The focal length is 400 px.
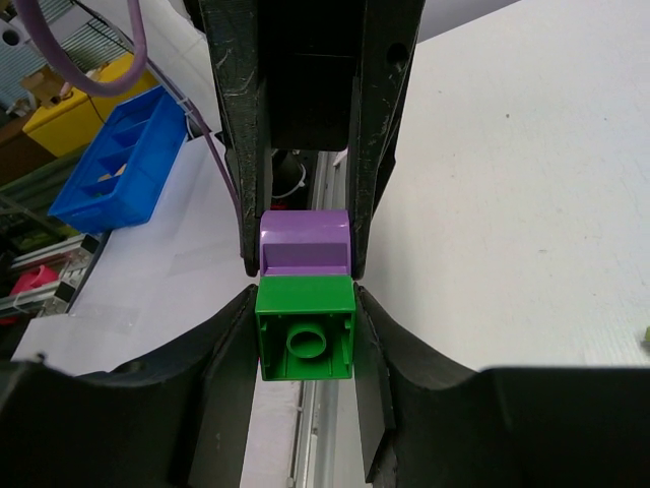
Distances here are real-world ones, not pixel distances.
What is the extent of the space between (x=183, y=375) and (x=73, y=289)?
0.810 meters

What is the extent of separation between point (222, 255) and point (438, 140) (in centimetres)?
34.0

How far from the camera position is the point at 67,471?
0.040m

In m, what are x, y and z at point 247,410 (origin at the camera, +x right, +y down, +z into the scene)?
(-0.022, 0.046, 0.114)

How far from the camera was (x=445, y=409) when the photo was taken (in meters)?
0.045

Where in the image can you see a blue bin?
[117, 162]

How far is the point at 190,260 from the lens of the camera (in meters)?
0.618

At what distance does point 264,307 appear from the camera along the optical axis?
0.124m

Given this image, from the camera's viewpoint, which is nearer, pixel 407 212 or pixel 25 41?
pixel 407 212

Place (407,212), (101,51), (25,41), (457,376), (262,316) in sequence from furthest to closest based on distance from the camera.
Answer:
1. (101,51)
2. (25,41)
3. (407,212)
4. (262,316)
5. (457,376)

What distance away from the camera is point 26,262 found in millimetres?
852

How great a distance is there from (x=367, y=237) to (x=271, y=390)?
0.314 meters

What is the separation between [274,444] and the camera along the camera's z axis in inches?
14.98

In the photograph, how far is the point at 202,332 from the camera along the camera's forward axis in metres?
0.097

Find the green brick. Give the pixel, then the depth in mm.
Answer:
(304, 325), 127 mm

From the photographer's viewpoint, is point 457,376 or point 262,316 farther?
point 262,316

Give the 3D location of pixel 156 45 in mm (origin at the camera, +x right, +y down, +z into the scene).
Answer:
(-176, -213, 411)

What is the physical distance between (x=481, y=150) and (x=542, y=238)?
0.474ft

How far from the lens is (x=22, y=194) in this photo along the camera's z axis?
11.655ft
